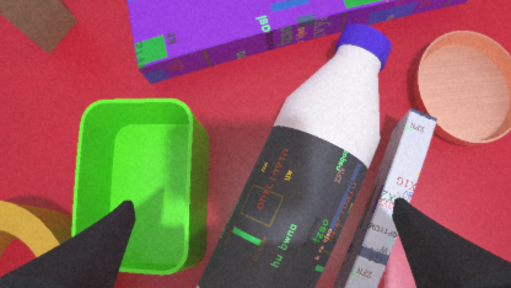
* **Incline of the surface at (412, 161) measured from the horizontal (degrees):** 0
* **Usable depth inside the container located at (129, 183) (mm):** 45
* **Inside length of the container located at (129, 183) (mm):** 84
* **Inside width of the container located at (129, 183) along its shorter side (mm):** 58
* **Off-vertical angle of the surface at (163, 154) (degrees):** 90
